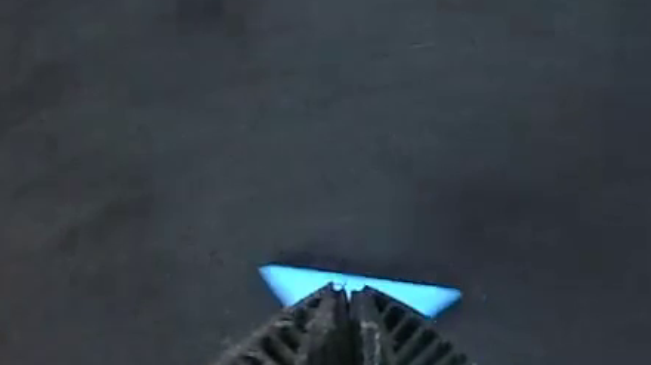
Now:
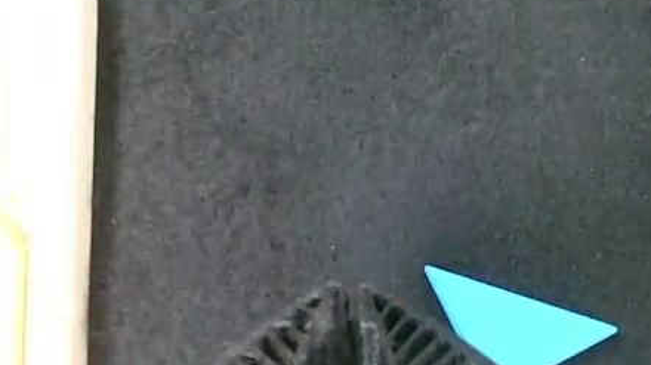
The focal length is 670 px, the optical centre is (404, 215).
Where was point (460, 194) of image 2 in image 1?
[299, 189]
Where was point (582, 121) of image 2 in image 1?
[406, 101]
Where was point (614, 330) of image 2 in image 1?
[459, 294]
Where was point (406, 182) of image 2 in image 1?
[243, 186]
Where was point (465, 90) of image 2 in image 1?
[288, 89]
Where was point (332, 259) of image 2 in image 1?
[182, 270]
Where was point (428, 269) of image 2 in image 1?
[267, 268]
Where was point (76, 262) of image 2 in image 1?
out of view
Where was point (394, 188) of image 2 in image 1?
[233, 193]
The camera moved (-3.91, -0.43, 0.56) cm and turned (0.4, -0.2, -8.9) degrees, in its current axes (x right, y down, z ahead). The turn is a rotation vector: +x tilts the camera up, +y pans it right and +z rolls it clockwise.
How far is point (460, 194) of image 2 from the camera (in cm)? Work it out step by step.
Match in image 1: (299, 189)
Lens distortion: small
With the camera's turn undone = (299, 189) rotated by (-0.4, 0.2, 8.9) degrees = (306, 178)
Disparity in x = 306 - 460 = -154 px
Pixels from centre = 306 - 404 = -98 px
Depth = (focal length * move right - pixels from centre * move ahead) / disparity = (670 * (-3.91) - (-98) * 0.56) / (-154) = (-2619.7 - (-54.88)) / (-154) = -2564.82 / (-154) = 16.7 cm
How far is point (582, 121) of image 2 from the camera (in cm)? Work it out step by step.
Match in image 1: (406, 101)
Lens distortion: small
With the camera's turn undone = (406, 101) rotated by (-0.4, 0.2, 8.9) degrees = (426, 108)
Disparity in x = 426 - 582 = -156 px
Pixels from centre = 426 - 404 = 22 px
Depth = (focal length * move right - pixels from centre * move ahead) / disparity = (670 * (-3.91) - 22 * 0.56) / (-156) = (-2619.7 - 12.32) / (-156) = -2632.02 / (-156) = 16.9 cm
